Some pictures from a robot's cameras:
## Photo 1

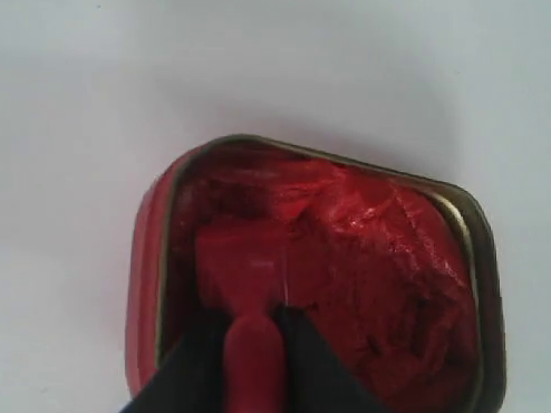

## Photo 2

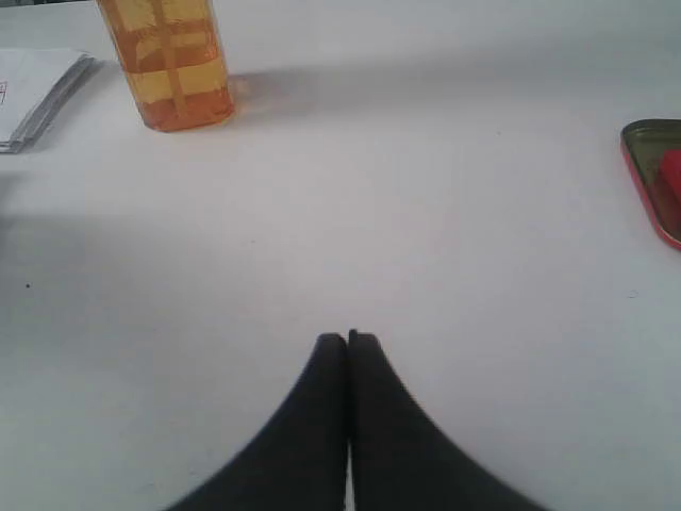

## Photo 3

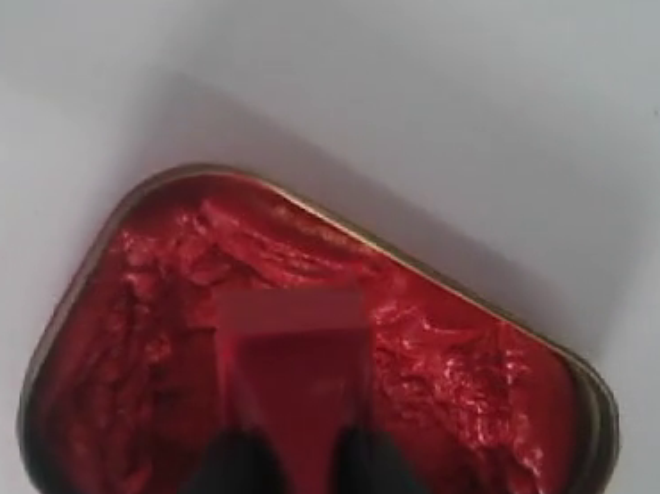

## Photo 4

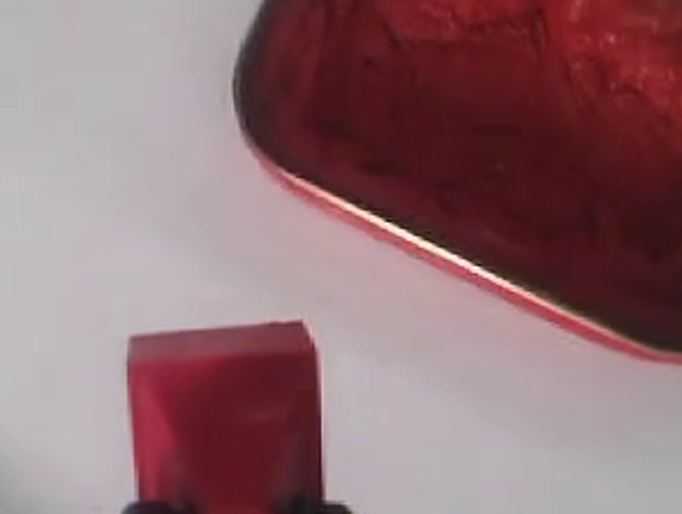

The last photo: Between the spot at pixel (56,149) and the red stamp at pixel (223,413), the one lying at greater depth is the spot at pixel (56,149).
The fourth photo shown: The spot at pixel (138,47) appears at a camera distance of 29.0 centimetres.
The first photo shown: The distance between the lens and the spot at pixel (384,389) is 17.1 centimetres.
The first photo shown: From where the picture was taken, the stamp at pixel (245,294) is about 10.9 centimetres away.
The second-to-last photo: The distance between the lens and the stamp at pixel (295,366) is 11.2 centimetres.
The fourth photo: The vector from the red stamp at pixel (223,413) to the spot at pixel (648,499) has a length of 17.9 centimetres.
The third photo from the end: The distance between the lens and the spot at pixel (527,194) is 34.6 centimetres.
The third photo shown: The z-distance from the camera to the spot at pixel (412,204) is 22.2 centimetres.
